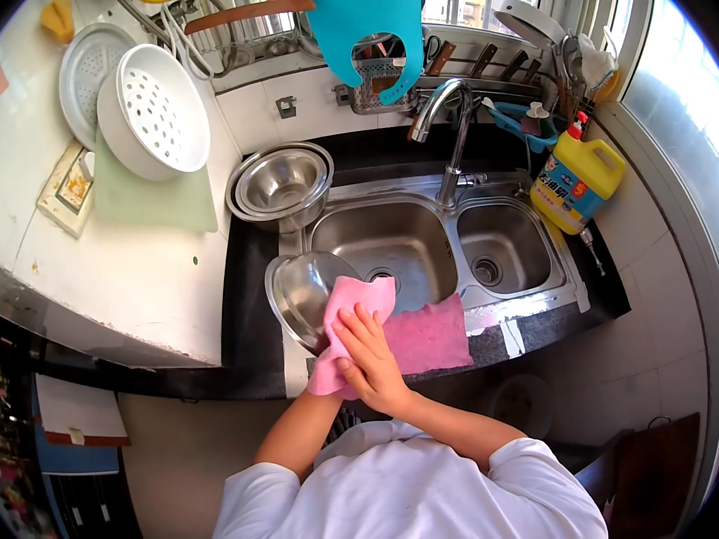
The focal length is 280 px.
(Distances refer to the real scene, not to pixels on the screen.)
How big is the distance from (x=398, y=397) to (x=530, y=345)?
0.398m

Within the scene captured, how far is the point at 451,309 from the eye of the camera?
57.5cm

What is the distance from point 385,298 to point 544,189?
59.0 cm

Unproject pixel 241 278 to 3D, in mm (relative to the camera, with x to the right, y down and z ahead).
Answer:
(-284, 21, 627)

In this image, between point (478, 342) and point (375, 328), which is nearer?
point (375, 328)

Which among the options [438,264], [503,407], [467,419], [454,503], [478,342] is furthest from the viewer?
[503,407]

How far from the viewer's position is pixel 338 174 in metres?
0.770

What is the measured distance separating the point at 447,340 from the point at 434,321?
0.048 m

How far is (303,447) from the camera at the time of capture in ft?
1.058

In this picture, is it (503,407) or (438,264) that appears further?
(503,407)

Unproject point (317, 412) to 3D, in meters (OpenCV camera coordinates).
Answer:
(-0.058, 0.204, 0.355)

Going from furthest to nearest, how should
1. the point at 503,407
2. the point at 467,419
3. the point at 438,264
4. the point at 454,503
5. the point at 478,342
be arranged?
the point at 503,407
the point at 438,264
the point at 478,342
the point at 467,419
the point at 454,503

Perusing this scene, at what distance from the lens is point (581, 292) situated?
1.861ft

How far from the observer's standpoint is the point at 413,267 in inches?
33.38

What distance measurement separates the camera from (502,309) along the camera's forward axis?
1.871 feet

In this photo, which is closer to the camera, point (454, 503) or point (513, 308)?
point (454, 503)

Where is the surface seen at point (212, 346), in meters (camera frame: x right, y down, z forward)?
(-0.283, 0.148, 0.466)

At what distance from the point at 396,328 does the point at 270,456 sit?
1.155ft

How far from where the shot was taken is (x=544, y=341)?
53.1 centimetres

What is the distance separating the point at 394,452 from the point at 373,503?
0.418ft

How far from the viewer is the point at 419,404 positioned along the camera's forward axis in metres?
0.331

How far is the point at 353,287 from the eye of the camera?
320mm

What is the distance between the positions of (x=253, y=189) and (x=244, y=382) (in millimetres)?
466
